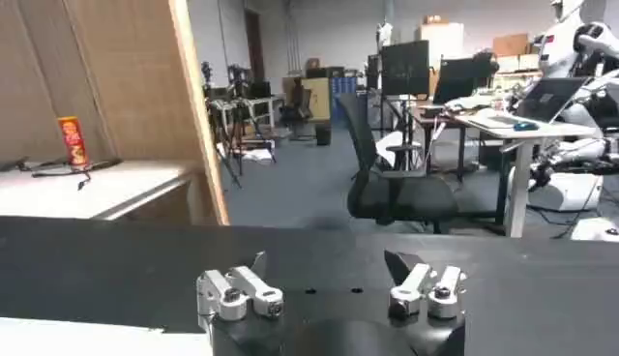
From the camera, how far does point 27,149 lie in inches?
73.53

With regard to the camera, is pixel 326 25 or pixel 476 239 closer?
pixel 476 239

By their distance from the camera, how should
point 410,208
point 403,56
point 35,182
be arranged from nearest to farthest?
point 35,182, point 410,208, point 403,56

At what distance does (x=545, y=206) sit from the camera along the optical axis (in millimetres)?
2391

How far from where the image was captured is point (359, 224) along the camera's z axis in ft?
8.320

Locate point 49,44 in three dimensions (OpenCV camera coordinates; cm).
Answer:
(-132.5, -69.8, 157.7)

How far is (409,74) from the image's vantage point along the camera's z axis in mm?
2089

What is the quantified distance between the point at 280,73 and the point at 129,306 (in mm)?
7549

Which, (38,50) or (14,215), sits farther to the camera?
(38,50)

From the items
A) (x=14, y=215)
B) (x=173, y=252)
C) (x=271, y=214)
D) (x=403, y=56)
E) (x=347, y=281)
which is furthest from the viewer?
(x=271, y=214)

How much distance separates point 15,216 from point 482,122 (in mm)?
1845

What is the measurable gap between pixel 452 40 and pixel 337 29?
2.415m

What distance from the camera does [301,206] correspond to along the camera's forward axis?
117.57 inches

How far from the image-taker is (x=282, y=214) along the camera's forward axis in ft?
9.314

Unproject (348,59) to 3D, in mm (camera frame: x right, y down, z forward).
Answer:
(833, -2755, 7081)

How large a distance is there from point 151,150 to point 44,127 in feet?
2.663

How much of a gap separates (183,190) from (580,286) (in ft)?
4.146

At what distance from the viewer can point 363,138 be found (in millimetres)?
1608

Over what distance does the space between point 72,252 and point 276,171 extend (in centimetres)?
359.3

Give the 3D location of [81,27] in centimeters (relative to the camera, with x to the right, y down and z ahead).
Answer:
(-100.5, -67.4, 136.1)

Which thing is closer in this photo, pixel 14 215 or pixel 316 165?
pixel 14 215

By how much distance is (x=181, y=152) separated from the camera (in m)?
1.547

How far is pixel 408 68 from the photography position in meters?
2.084
